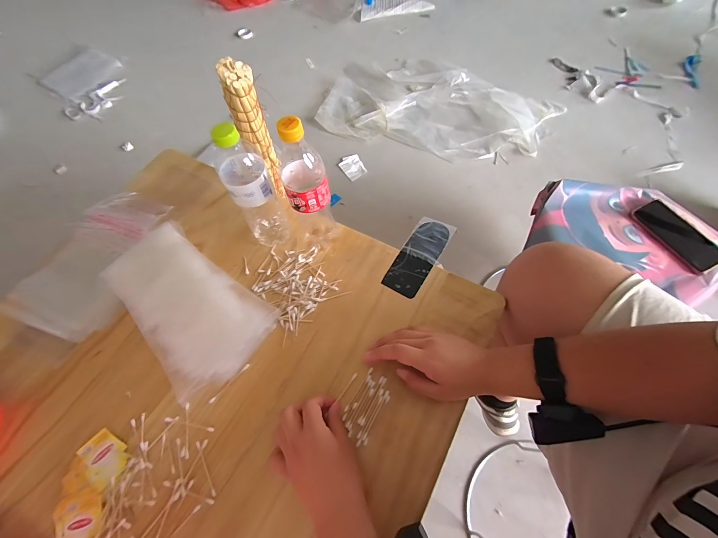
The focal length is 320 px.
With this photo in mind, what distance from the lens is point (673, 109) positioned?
1156 millimetres

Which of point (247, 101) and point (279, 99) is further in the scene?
point (279, 99)

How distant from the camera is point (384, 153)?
4.282 ft

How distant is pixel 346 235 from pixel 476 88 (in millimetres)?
1205

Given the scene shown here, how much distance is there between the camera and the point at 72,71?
1.589 meters

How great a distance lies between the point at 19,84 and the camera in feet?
5.137

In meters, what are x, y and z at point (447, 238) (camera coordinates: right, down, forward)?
(0.154, -0.054, 0.555)

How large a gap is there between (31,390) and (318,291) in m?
0.441

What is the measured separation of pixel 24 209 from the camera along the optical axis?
1.295 meters

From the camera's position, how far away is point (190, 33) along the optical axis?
167.1cm

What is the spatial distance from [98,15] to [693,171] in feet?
9.534

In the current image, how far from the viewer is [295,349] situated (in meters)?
0.487

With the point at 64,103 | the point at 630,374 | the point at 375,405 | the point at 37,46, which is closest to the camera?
the point at 630,374

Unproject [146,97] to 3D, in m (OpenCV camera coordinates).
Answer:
(-1.010, -0.815, 1.513)

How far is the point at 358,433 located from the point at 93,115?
186.5cm

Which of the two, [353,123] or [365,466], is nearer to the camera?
[365,466]

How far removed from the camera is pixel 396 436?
42.5 centimetres

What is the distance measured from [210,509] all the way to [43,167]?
1642 mm

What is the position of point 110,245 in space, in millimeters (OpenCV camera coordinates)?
(-441, -43, 564)

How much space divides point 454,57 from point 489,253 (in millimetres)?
1021

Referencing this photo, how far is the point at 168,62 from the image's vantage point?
1.597 m

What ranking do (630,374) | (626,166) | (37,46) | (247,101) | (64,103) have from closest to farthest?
(630,374) < (247,101) < (626,166) < (64,103) < (37,46)

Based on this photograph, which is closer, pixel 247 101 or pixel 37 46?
pixel 247 101
